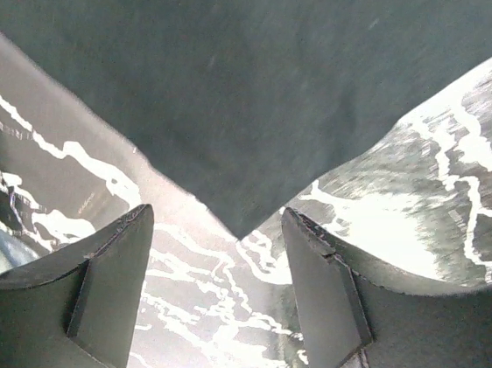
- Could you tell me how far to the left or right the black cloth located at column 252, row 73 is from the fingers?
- 1.5 centimeters to the right
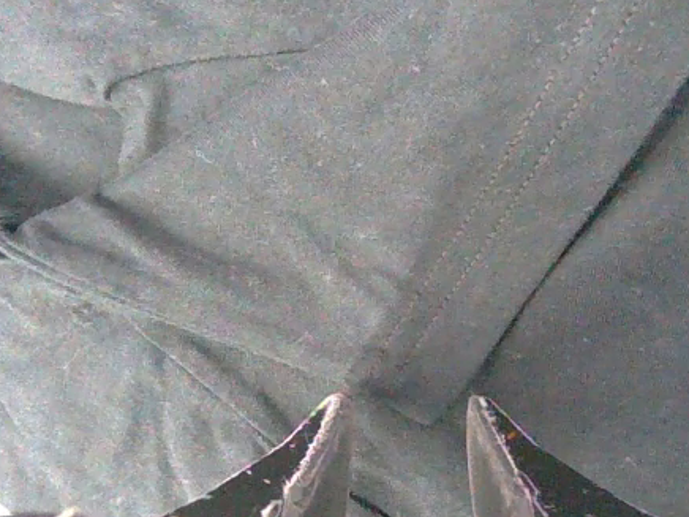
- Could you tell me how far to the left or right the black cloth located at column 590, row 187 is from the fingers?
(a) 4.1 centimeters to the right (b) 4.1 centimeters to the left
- a
